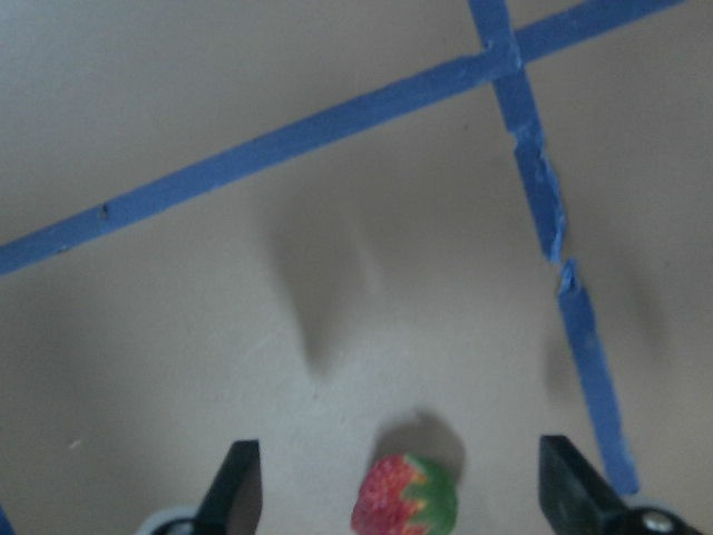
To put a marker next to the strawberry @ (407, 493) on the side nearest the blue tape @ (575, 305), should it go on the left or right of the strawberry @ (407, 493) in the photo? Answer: right
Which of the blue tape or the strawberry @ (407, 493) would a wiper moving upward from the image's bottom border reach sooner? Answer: the strawberry
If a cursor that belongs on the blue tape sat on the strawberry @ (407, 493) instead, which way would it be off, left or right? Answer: left
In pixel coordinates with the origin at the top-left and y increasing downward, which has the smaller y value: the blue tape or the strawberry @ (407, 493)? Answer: the blue tape
